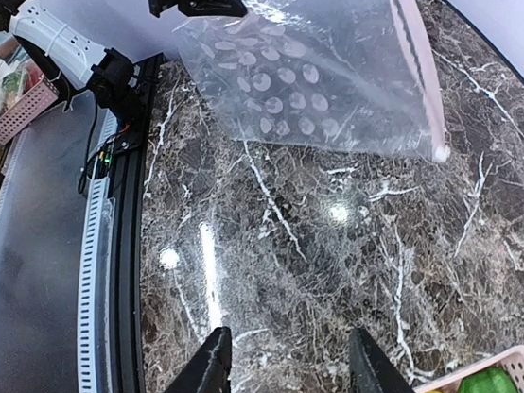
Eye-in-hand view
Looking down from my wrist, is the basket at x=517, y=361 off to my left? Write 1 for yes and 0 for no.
0

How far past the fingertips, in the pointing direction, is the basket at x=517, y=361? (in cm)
6.3 centimeters ahead.

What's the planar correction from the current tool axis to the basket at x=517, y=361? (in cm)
It's 21.7 centimeters right and 16.5 centimeters down in the gripper's frame.

